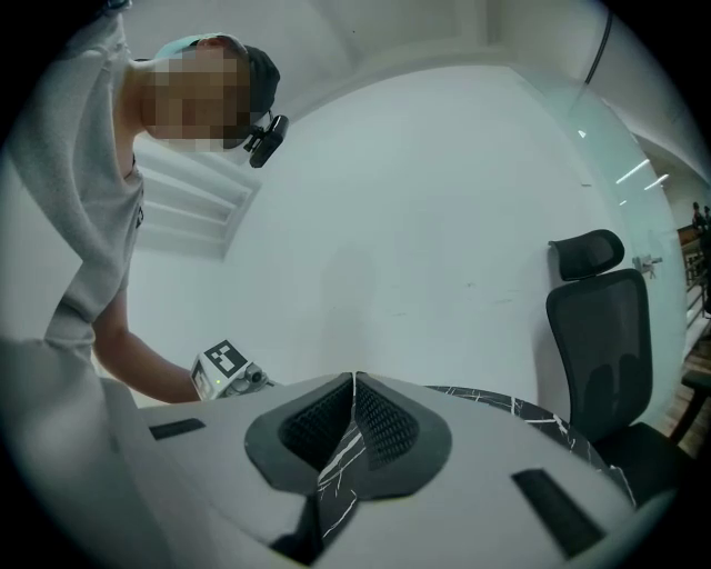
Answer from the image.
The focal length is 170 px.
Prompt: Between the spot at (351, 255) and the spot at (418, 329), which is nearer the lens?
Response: the spot at (418, 329)

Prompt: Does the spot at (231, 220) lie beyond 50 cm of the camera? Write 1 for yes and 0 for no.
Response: 1

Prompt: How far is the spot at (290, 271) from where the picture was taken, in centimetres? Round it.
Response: about 85 cm

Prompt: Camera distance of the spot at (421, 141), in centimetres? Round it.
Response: about 62 cm

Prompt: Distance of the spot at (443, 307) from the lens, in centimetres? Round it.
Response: about 57 cm

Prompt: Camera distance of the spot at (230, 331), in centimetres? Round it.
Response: about 107 cm

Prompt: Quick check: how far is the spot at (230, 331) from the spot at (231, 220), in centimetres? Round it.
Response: about 89 cm

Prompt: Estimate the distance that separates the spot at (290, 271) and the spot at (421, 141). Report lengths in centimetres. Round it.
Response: about 93 cm

